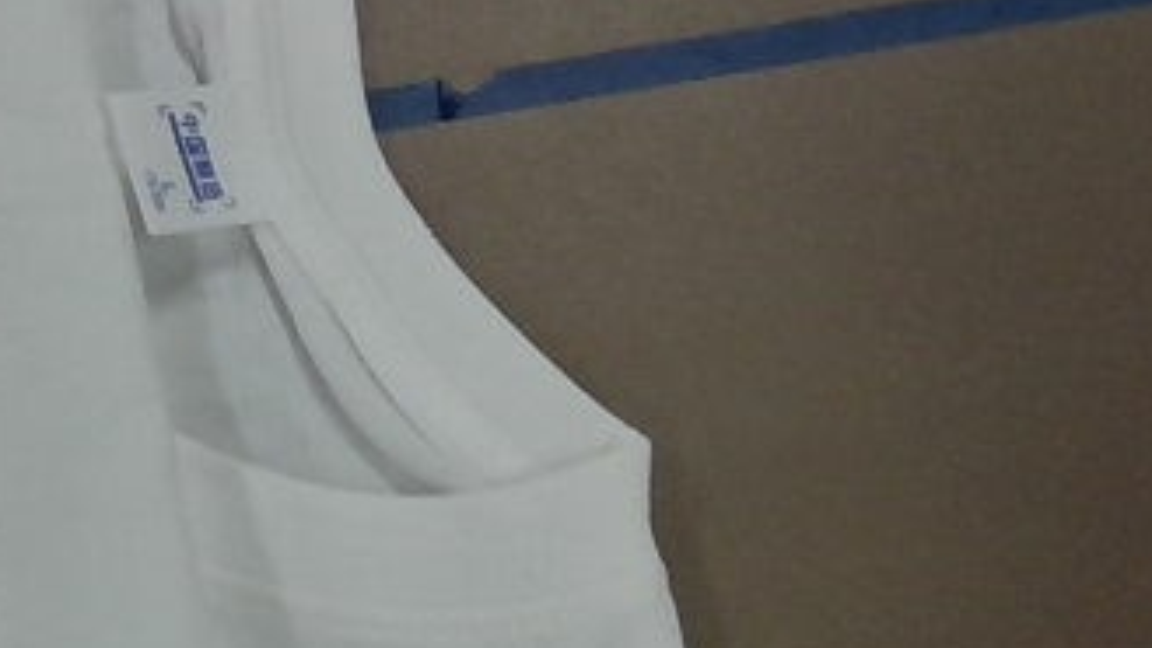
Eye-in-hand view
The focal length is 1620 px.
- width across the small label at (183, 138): 1.0in
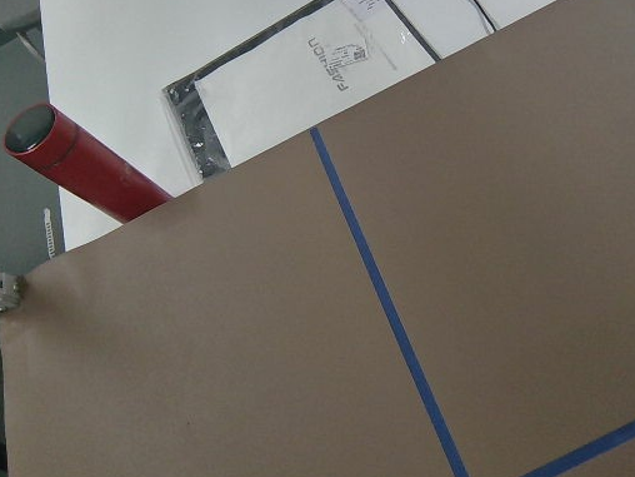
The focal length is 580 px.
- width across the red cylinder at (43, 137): 2.3in
